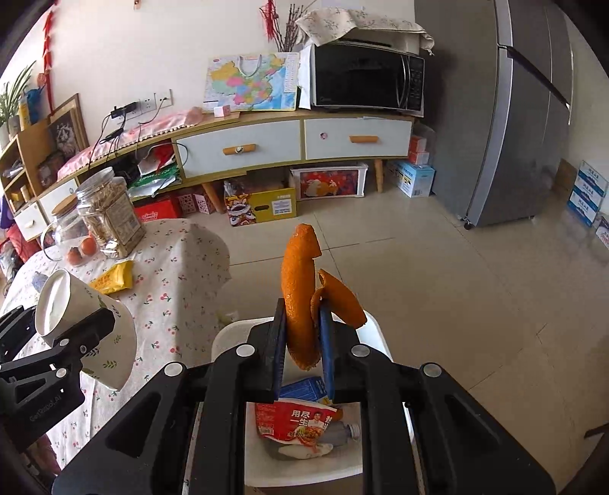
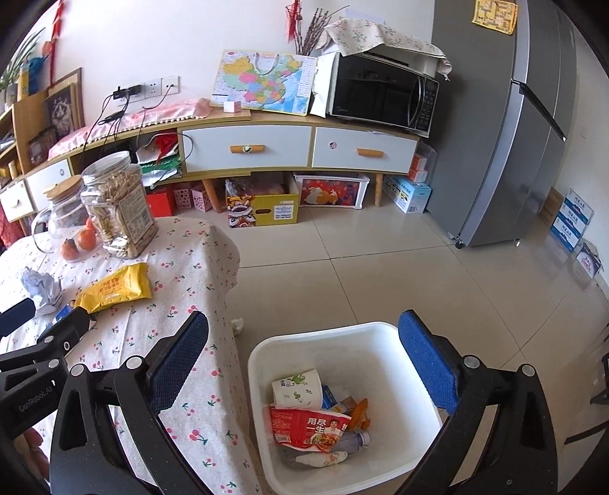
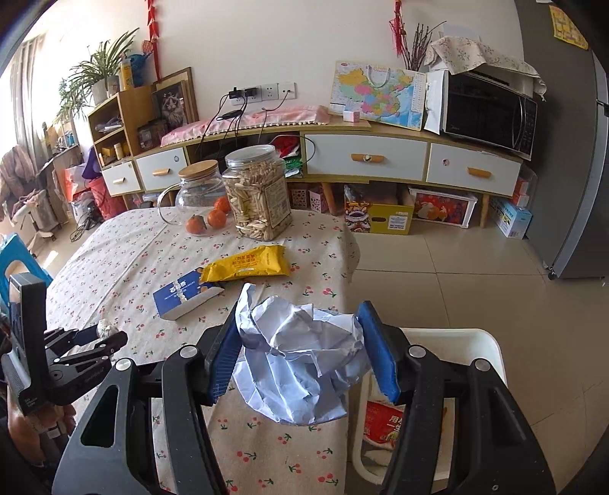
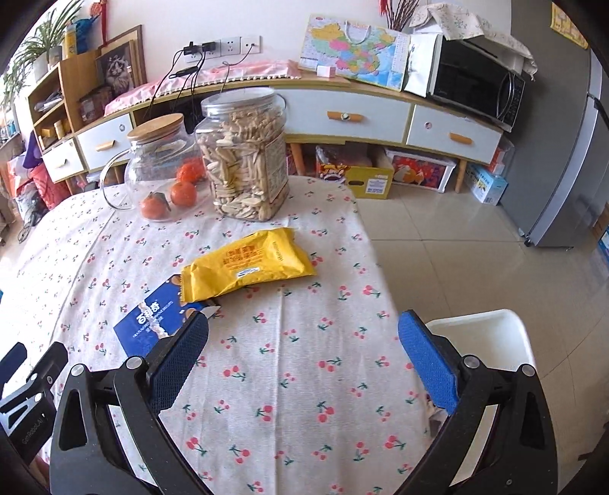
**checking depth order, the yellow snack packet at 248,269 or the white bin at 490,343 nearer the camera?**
the yellow snack packet

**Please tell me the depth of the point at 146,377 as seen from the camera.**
5.7cm

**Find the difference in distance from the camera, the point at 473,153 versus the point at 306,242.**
48.7cm

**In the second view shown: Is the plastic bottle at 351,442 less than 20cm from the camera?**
no

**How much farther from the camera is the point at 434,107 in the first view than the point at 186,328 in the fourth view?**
74.7cm

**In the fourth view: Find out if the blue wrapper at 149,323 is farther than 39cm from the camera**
no

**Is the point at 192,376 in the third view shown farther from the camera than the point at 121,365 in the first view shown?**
no

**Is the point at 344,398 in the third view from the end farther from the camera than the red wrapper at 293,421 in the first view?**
yes

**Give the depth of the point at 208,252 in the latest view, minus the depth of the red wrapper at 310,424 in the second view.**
-6.9cm

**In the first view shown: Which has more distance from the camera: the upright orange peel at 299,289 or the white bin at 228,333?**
the white bin

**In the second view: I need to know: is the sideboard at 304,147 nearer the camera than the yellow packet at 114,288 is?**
no

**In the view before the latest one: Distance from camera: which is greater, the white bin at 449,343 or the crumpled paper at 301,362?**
the white bin

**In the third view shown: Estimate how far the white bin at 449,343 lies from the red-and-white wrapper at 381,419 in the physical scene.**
18.2cm

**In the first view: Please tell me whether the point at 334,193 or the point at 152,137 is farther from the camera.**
the point at 334,193

